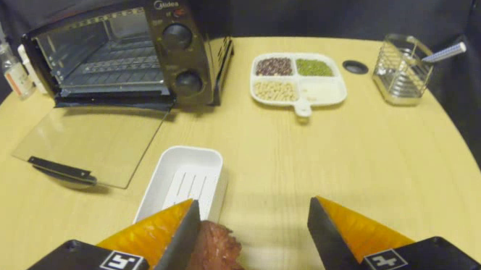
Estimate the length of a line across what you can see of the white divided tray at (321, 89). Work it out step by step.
Actual span: about 15.8 cm
Opposite edges: (250, 85), (344, 85)
Span in the image = 344 - 250 = 94 px
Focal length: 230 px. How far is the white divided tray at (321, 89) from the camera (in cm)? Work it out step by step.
Distance = focal length * actual span / span in the image = 230 * 15.8 / 94 = 38.7 cm
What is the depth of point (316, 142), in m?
0.30
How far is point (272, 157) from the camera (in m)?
0.29
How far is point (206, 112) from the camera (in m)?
0.36
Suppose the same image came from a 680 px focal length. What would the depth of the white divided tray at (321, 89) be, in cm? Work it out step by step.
Distance = focal length * actual span / span in the image = 680 * 15.8 / 94 = 114.3 cm
